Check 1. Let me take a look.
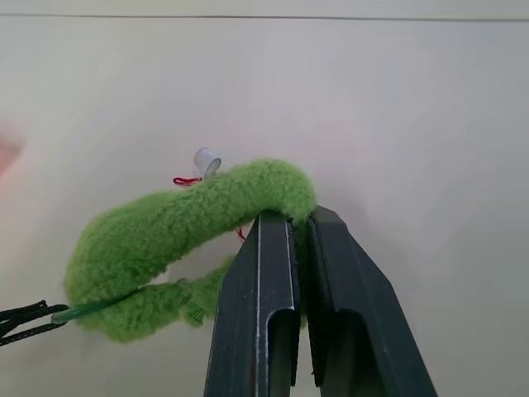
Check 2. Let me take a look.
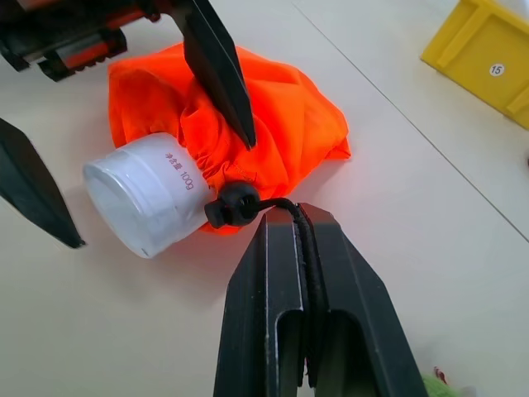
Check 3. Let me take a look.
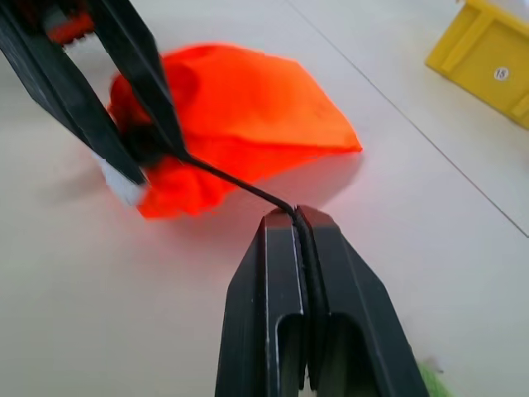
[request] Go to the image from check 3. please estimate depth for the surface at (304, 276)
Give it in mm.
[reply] The camera sees the surface at (304, 276) at a depth of 67 millimeters.
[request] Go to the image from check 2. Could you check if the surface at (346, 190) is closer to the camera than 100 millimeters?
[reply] No.
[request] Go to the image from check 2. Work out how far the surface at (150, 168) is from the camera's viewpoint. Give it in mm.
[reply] The depth of the surface at (150, 168) is 127 millimeters.
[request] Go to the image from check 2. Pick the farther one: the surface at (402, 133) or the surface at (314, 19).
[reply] When the surface at (402, 133) and the surface at (314, 19) are compared by camera distance, the farther is the surface at (314, 19).
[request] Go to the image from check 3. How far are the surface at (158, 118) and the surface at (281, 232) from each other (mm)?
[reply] From the surface at (158, 118) to the surface at (281, 232) it is 71 millimeters.
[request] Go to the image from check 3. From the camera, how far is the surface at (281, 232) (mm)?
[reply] From where the picture was taken, the surface at (281, 232) is about 77 millimeters away.
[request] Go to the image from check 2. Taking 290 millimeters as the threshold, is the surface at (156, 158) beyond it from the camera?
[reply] No.
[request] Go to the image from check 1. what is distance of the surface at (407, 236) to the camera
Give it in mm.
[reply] The range from the camera to the surface at (407, 236) is 121 millimeters.
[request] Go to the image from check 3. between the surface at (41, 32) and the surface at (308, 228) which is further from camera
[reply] Of the surface at (41, 32) and the surface at (308, 228), the more remote from the camera is the surface at (41, 32).
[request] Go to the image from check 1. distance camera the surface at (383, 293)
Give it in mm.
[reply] The z-distance from the camera to the surface at (383, 293) is 63 millimeters.
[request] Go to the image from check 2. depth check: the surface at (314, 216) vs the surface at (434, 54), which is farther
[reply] Of the surface at (314, 216) and the surface at (434, 54), the more remote from the camera is the surface at (434, 54).
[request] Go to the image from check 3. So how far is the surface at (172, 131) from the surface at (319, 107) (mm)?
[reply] The direct distance between the surface at (172, 131) and the surface at (319, 107) works out to 140 millimeters.
